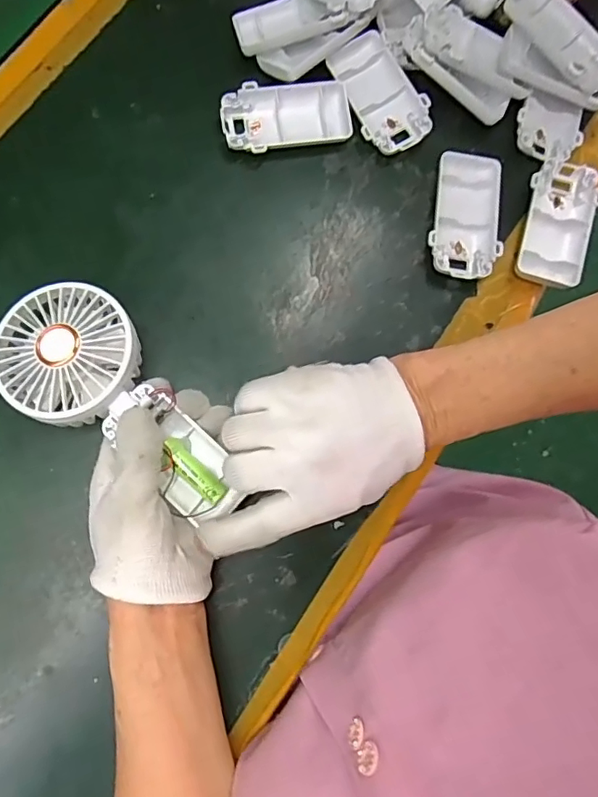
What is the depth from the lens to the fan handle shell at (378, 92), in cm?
41.5
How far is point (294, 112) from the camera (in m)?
0.397
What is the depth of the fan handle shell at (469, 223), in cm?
39.8
